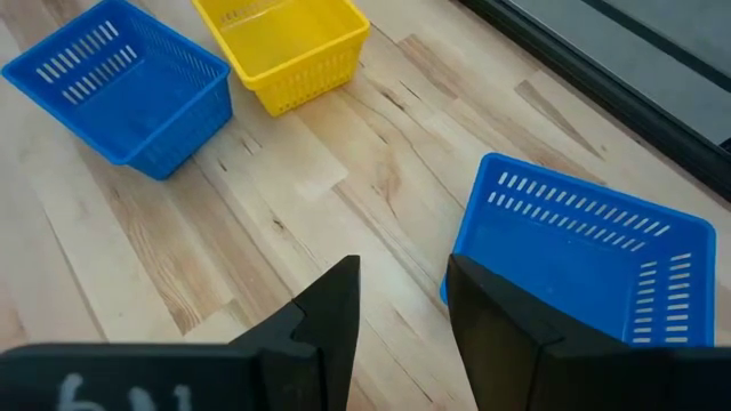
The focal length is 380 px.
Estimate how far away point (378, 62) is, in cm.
37.6
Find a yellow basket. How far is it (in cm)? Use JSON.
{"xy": [290, 40], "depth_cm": 38.5}
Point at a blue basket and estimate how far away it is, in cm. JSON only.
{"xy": [128, 83], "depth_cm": 36.9}
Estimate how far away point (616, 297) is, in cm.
26.9
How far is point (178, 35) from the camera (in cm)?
31.5
